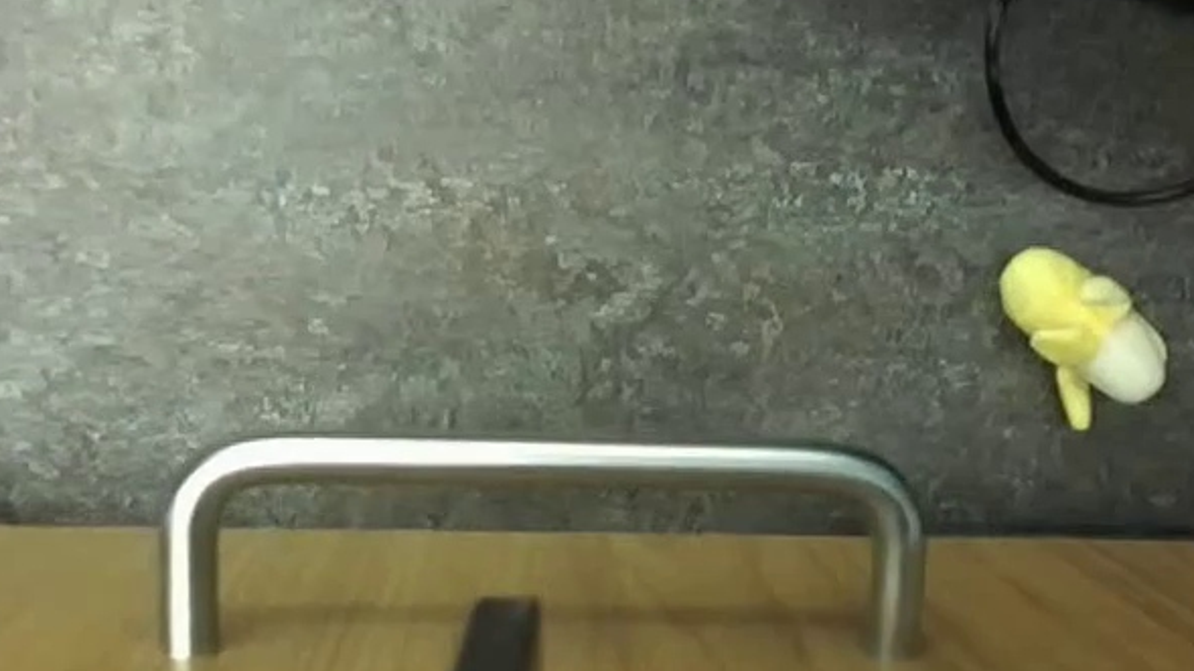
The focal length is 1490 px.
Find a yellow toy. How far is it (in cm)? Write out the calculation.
Position in the image: (1075, 315)
Edge pixels: (1038, 247), (1128, 401)
Apparent size = sqrt((1128 - 1038)^2 + (401 - 247)^2) = 178 px
Physical size ≈ 11.4 cm
Distance = focal length * physical size / apparent size = 1490 * 11.4 / 178 = 95.4 cm
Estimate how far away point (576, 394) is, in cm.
94.4
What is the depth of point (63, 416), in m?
0.911
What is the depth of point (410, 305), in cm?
92.3
